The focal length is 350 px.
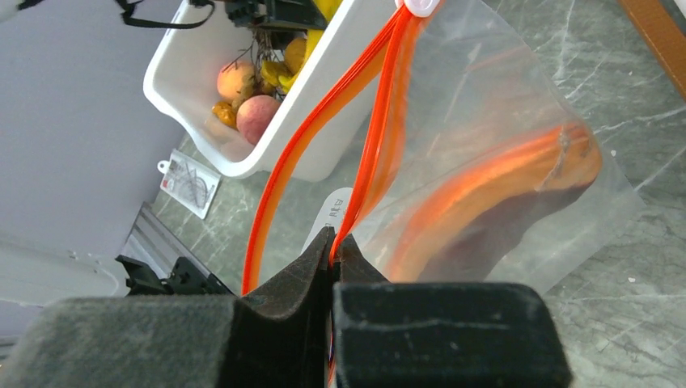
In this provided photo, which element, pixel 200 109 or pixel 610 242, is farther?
pixel 200 109

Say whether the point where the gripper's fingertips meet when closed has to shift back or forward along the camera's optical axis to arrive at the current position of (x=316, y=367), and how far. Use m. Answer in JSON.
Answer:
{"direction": "back", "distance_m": 0.084}

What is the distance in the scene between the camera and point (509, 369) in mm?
28

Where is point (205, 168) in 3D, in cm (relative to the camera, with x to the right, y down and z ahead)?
(-25.8, -4.3, 62.6)

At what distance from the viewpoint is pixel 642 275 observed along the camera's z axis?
0.277 meters

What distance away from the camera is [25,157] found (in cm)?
55.0

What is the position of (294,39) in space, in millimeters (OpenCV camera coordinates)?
(-83, -232, 529)

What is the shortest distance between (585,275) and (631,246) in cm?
4.2

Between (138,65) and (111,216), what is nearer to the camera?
(138,65)

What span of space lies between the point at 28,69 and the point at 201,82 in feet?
0.805

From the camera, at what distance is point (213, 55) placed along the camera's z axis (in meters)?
0.546

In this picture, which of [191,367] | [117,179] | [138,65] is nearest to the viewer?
[191,367]

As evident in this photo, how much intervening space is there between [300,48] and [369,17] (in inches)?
6.97

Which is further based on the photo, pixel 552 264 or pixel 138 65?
pixel 138 65

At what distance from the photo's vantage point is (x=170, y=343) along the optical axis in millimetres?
30

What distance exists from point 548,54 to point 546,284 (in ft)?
0.750

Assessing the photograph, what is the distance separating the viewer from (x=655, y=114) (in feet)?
0.970

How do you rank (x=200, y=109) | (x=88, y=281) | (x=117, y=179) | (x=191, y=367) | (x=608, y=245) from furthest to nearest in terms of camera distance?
1. (x=117, y=179)
2. (x=200, y=109)
3. (x=88, y=281)
4. (x=608, y=245)
5. (x=191, y=367)

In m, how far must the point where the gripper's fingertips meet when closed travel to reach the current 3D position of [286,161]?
0.040

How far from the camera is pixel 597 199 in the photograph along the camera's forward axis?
0.304 m

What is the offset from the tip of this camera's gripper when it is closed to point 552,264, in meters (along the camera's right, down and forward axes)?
(0.188, 0.046, 0.163)

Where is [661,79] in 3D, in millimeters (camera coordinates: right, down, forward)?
(269, -97, 299)

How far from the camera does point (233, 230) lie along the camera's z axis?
554 mm

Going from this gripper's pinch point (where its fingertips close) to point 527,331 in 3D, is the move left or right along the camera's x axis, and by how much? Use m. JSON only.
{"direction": "right", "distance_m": 0.021}

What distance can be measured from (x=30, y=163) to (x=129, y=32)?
10.48 inches

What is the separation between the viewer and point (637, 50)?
1.029ft

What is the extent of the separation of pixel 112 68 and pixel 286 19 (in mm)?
395
